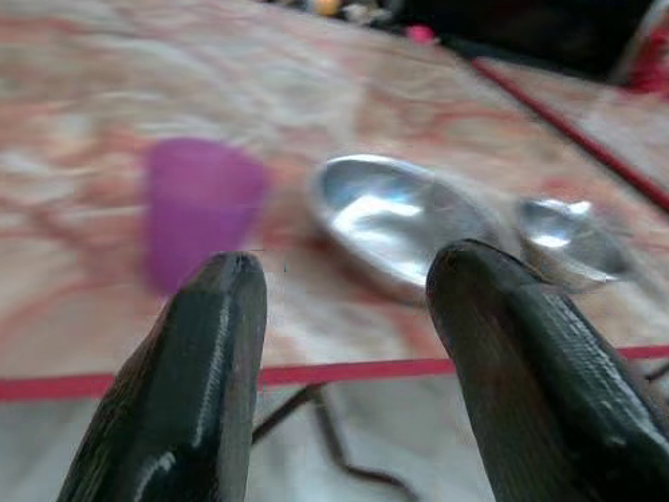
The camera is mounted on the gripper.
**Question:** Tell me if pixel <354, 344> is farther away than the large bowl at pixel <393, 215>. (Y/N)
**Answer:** N.

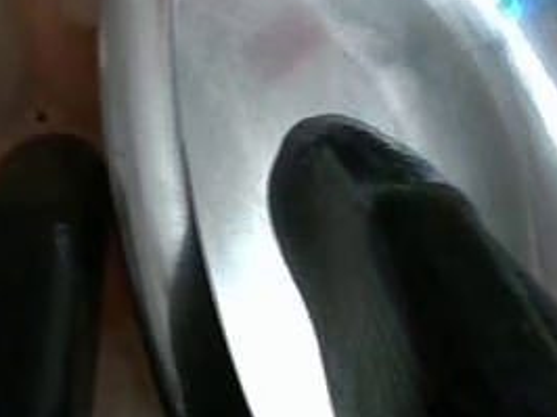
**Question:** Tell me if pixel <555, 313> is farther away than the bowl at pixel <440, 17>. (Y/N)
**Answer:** N.

